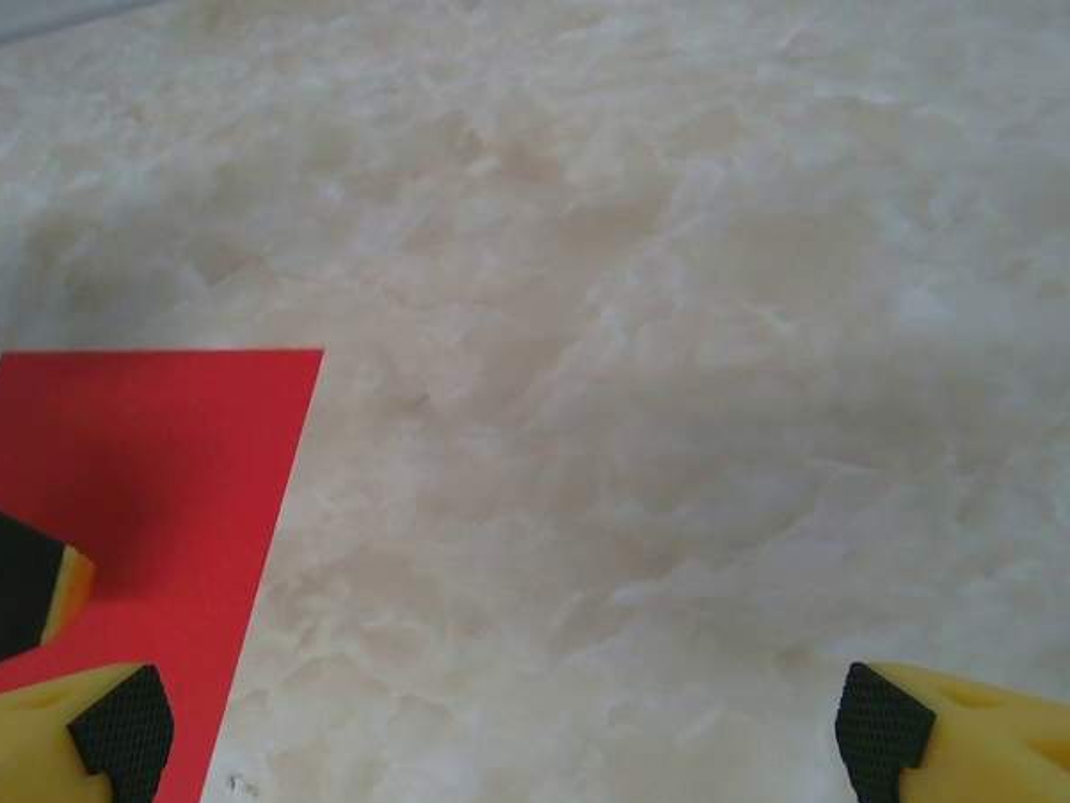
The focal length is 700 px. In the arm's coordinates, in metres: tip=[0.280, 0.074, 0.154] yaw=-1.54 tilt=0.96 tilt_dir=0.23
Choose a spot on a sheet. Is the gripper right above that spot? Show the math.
Sheet: pixel (164, 445)
Where the gripper would land: (626, 752)
Gap right in the picture: about -0.197 m
Gap up in the picture: about 0.130 m
Picture right, in the arm's axes = (cos(yaw), sin(yaw)) = (cos(-1.54), sin(-1.54)) = (0.031, -1.000)
Picture up, in the arm's axes = (-sin(yaw), cos(yaw)) = (1.000, 0.031)
Move = gap right * picture right + gap up * picture up = -0.197 * (0.031, -1.000) + 0.130 * (1.000, 0.031) = (0.124, 0.201) m
Target = tip + move = (0.280, 0.074) + (0.124, 0.201) = (0.404, 0.275) m
Distance to move = sqrt(0.124^2 + 0.201^2) = 0.236 m
Lined up (within 0.02 m)? 0.236 >= 0.02, so no
